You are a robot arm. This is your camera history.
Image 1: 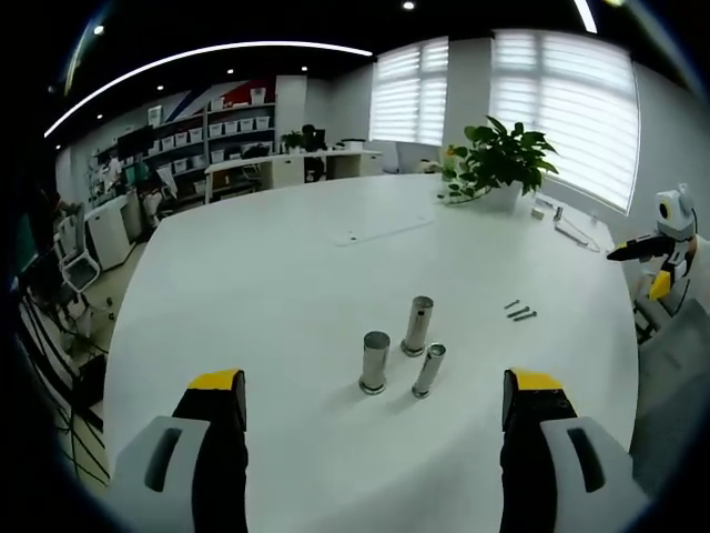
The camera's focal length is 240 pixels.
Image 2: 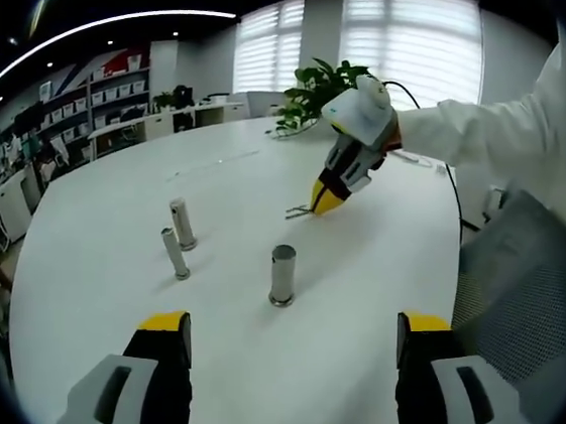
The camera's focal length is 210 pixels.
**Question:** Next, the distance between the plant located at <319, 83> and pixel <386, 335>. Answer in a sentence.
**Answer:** I'd say 92.1 centimeters.

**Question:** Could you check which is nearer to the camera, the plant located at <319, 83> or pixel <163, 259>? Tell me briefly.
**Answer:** Closer: pixel <163, 259>

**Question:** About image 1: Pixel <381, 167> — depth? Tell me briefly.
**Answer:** Estimated at 310.8 centimeters.

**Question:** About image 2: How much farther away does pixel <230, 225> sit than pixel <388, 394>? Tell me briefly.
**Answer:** About 19.7 centimeters.

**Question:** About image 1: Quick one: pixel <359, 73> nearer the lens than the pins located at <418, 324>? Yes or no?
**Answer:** No.

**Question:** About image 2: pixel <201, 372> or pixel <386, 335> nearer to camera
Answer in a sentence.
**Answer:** Pixel <201, 372> is closer.

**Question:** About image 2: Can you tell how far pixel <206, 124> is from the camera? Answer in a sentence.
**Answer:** It's about 324.3 centimeters away.

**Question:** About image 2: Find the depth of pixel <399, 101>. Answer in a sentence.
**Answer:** The depth is 186.3 centimeters.

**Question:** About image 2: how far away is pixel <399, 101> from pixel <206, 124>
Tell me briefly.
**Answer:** Roughly 290.4 centimeters in a straight line.

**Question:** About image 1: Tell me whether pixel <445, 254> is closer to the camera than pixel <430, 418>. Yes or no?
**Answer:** No.

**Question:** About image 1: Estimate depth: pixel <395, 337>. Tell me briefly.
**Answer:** Maybe 25.6 centimeters.

